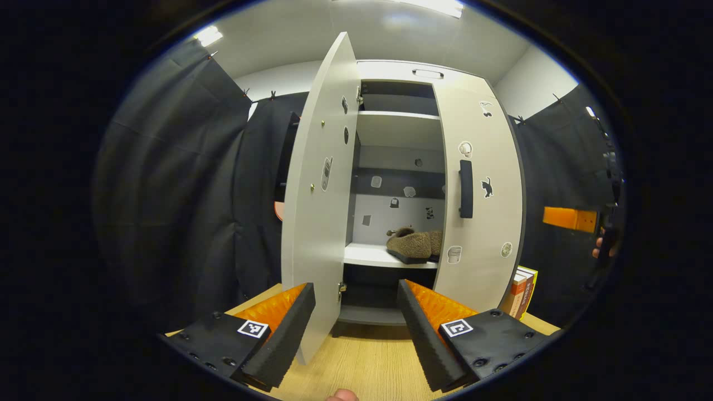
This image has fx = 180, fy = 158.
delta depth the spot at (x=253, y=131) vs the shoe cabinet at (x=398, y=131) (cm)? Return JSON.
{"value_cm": 37.8}
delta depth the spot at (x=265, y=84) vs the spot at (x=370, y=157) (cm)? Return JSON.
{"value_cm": 34.8}
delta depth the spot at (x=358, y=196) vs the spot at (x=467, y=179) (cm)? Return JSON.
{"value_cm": 37.2}
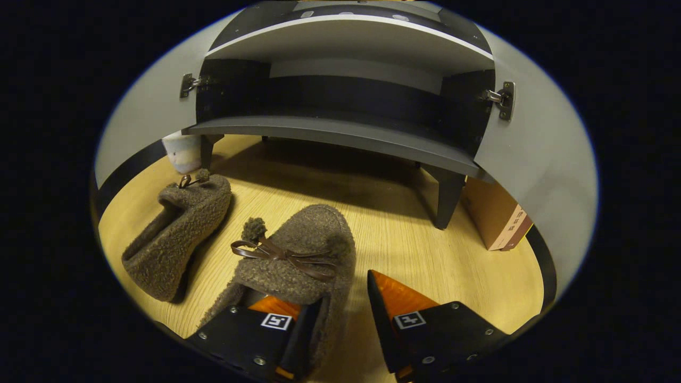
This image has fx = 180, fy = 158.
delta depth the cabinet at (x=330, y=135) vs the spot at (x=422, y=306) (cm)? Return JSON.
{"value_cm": 9.9}
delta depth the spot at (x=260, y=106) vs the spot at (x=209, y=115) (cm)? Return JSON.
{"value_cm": 14.3}
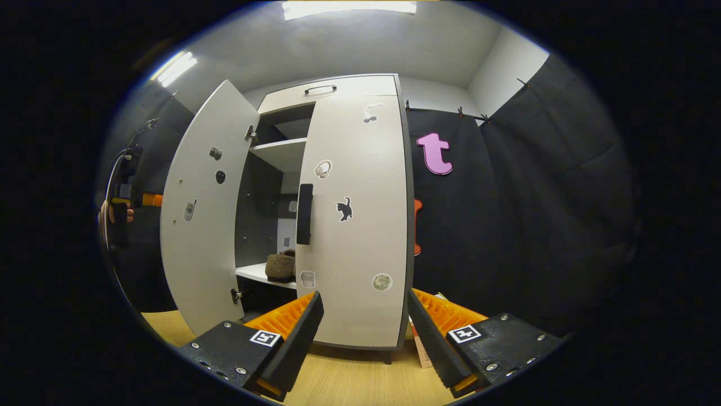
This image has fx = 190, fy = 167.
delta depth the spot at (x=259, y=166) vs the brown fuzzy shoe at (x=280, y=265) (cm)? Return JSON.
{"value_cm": 14.2}
